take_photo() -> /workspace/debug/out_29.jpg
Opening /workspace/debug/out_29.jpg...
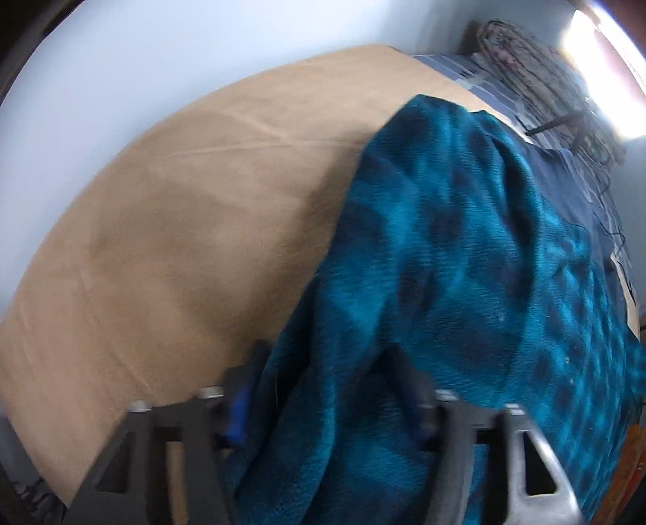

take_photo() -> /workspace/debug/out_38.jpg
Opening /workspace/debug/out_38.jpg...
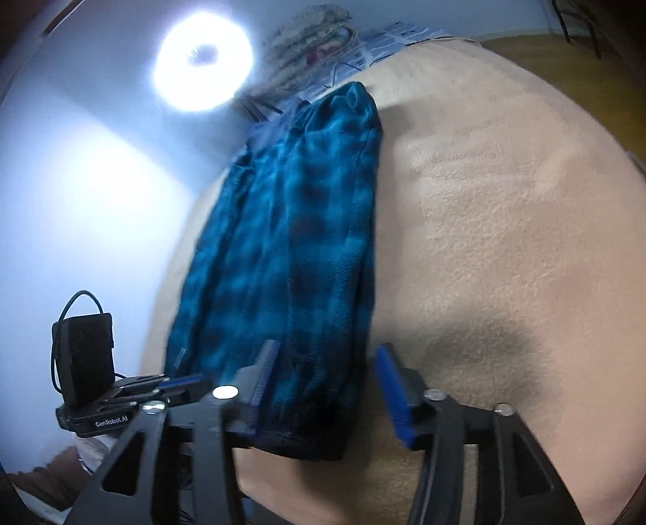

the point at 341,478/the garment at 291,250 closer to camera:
The point at 341,478.
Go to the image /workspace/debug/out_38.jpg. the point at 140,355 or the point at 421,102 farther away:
The point at 140,355.
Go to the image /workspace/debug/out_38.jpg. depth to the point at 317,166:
11 in.
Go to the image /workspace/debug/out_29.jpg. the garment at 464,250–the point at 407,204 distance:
2 in.
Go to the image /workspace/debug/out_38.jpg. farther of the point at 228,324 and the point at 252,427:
The point at 228,324.
